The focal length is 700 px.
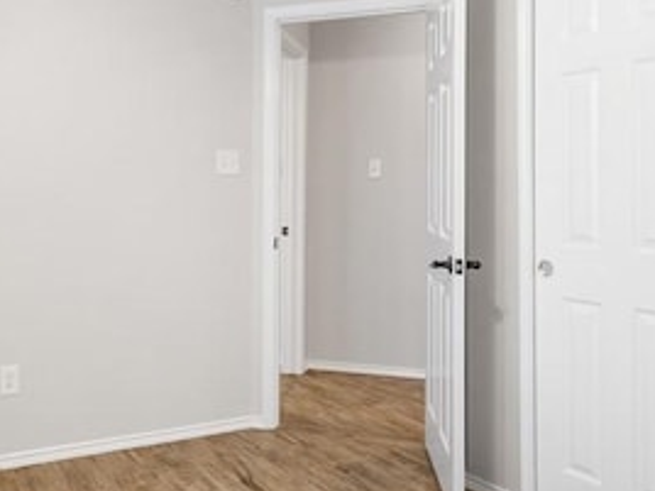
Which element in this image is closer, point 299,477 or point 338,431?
point 299,477

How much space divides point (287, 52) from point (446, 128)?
71.2 inches

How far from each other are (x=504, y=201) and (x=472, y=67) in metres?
0.58

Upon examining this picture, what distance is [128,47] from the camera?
320 cm

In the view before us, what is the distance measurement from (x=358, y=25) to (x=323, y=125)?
0.71 meters

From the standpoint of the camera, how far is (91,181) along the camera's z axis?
3.13 metres

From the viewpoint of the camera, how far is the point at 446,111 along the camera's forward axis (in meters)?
2.90

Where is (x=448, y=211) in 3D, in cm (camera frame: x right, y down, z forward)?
(45, -14, 290)

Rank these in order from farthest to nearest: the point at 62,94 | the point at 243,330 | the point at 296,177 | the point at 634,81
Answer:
the point at 296,177
the point at 243,330
the point at 62,94
the point at 634,81

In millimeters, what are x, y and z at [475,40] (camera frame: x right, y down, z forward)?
(584, -854, 3027)

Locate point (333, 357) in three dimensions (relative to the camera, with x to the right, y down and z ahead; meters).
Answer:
(0.00, 0.76, 5.02)

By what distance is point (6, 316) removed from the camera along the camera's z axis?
293cm

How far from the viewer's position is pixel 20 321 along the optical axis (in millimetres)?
2972

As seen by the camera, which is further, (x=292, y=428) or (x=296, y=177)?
(x=296, y=177)

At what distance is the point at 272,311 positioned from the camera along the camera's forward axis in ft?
12.0

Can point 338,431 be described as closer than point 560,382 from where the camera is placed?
No

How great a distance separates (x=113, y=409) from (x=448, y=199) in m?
1.80

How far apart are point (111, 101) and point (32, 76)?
0.38 metres

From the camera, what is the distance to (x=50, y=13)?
2.96 m

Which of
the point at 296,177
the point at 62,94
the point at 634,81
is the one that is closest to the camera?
the point at 634,81

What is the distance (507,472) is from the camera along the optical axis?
9.85 feet

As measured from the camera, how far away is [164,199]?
337cm

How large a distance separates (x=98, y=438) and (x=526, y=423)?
1.84 m
